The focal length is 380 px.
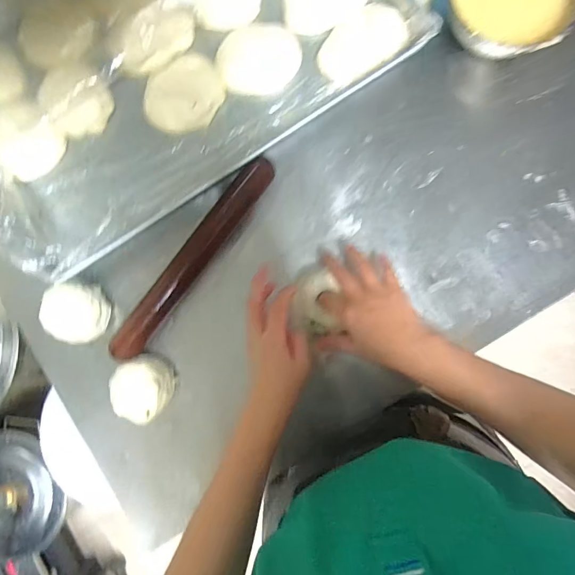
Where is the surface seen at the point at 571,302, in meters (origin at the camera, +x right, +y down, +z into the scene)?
(1.064, 0.055, 1.431)

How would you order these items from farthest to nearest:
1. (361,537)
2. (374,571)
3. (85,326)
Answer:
(85,326) → (361,537) → (374,571)

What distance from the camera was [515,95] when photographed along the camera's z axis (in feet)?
1.765

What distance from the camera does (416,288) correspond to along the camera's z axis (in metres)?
0.515

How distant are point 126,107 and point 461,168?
47.9 cm

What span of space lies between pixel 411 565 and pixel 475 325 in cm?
37.5

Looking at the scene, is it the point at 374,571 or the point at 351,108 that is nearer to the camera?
the point at 374,571

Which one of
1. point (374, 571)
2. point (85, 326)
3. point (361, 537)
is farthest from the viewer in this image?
point (85, 326)

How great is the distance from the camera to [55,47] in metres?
0.534

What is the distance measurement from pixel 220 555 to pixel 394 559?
0.658 ft

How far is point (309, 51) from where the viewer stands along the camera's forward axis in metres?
0.534

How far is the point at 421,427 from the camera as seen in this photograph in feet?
1.314

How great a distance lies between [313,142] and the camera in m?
0.520

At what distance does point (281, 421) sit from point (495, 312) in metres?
0.324

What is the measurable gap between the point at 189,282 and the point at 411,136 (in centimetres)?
36.4

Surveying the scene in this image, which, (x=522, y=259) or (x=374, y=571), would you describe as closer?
(x=374, y=571)

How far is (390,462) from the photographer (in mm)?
298

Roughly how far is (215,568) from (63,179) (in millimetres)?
513

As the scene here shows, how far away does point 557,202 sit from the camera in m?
0.517

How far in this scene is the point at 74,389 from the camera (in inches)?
19.80

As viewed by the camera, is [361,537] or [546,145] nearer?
[361,537]

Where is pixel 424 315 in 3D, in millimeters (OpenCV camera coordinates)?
(183, 38, 512)

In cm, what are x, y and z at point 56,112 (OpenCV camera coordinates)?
(-29.9, -22.6, 49.4)
